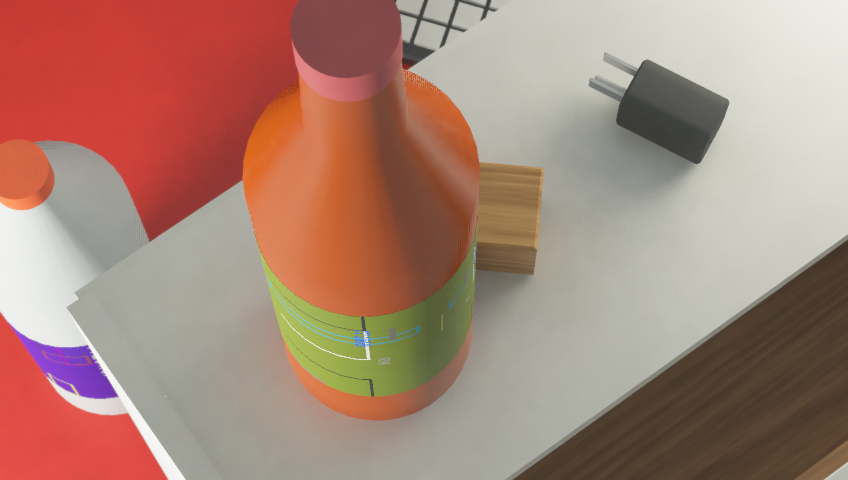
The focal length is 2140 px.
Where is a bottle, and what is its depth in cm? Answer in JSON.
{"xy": [365, 215], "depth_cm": 65.1}
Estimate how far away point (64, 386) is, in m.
1.237
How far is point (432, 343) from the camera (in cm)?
76.9
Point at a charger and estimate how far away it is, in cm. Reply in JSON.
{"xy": [665, 107], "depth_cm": 86.2}
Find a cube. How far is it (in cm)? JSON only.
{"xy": [508, 217], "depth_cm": 84.1}
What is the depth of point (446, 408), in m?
0.853
